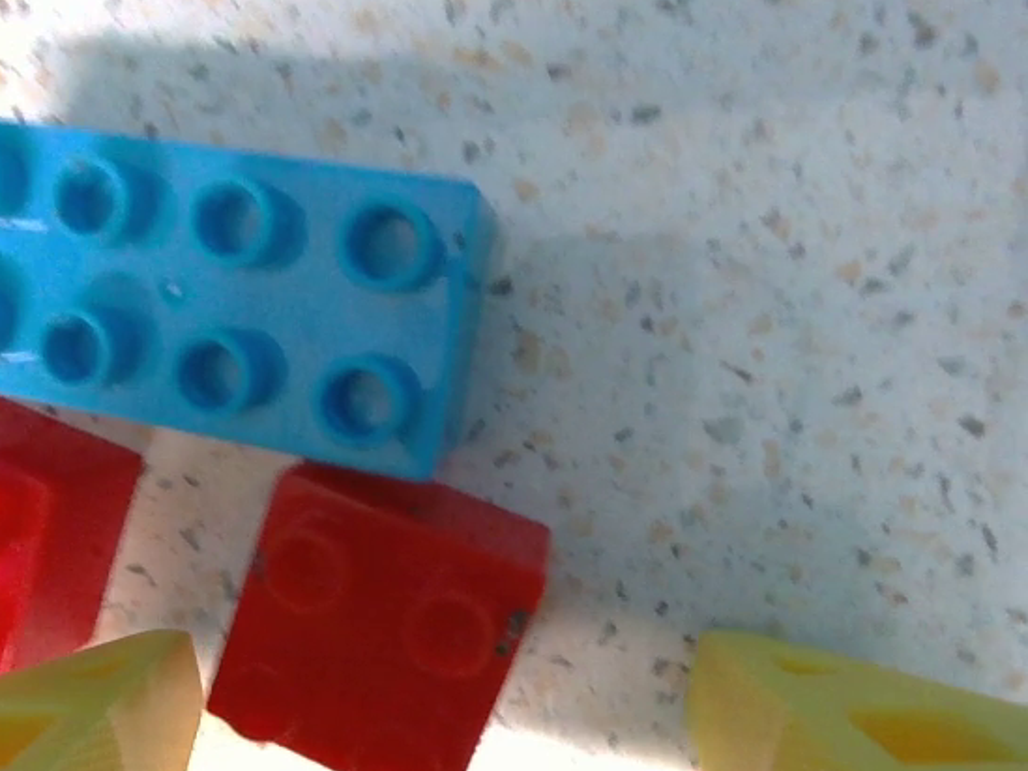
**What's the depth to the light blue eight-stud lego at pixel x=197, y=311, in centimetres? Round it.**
~8 cm

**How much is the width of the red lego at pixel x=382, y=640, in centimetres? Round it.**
~3 cm

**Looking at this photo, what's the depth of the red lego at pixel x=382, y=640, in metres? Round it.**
~0.08 m

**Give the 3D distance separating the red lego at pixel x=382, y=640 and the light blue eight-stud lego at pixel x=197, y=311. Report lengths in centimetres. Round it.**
~4 cm

